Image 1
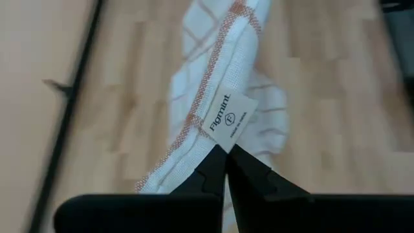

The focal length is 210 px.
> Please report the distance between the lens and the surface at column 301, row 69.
19.9 in
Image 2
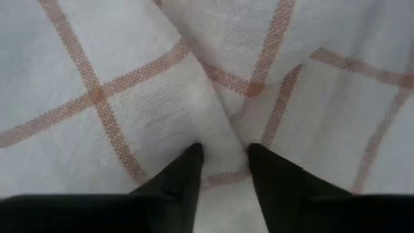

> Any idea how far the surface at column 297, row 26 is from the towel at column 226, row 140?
2.7 in
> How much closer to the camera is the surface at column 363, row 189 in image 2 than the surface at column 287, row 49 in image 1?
16.0 in
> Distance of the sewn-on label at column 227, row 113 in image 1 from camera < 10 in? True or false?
True
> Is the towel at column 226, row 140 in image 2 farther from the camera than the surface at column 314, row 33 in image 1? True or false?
False
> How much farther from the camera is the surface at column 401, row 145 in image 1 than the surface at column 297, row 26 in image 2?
12.8 in
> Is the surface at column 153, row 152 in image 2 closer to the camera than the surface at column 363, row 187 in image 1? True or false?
True
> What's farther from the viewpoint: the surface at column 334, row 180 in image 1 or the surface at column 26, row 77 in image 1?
The surface at column 26, row 77 in image 1
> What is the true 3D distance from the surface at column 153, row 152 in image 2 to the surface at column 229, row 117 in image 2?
1.8 in
